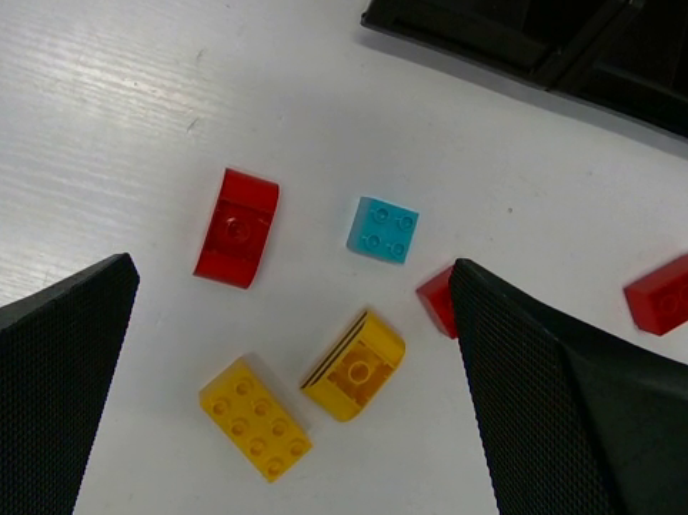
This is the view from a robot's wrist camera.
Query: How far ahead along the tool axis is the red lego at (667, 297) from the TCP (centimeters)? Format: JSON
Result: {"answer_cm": 10.2}
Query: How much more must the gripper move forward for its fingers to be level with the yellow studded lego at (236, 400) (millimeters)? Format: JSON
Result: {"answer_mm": 28}
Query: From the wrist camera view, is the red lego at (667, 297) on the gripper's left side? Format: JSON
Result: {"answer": false}
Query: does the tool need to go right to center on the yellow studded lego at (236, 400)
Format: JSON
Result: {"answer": false}
